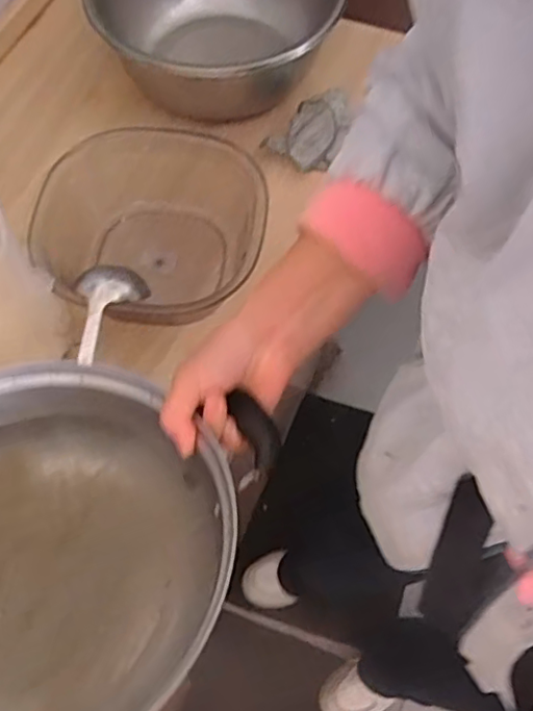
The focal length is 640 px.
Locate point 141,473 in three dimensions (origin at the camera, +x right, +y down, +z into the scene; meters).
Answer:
(-0.088, 0.083, 0.434)

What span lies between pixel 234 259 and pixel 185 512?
13.12 inches

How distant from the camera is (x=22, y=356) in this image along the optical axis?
60.1cm

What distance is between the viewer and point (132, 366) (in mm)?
641

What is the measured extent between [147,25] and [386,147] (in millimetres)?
553

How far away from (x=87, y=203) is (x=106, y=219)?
0.99 inches

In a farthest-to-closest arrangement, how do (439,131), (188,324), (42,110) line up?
(42,110)
(188,324)
(439,131)

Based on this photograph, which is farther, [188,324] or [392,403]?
[188,324]

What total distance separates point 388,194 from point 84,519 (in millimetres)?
276

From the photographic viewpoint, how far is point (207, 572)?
0.400 m

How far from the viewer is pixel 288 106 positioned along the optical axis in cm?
79.3

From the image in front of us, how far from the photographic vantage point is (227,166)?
0.719 m

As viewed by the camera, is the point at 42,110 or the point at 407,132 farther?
the point at 42,110

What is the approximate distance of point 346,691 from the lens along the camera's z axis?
1.054 m

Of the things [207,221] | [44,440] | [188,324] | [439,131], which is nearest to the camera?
[439,131]

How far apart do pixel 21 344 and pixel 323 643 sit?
814mm

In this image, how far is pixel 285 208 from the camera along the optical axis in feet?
2.404

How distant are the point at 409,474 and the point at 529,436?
20.8cm

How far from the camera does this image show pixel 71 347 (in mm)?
626

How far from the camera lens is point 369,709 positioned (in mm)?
1042

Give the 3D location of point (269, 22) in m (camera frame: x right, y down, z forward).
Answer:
(0.001, -0.415, 0.867)

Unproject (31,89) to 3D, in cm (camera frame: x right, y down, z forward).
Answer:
(-28.3, -31.3, 79.7)
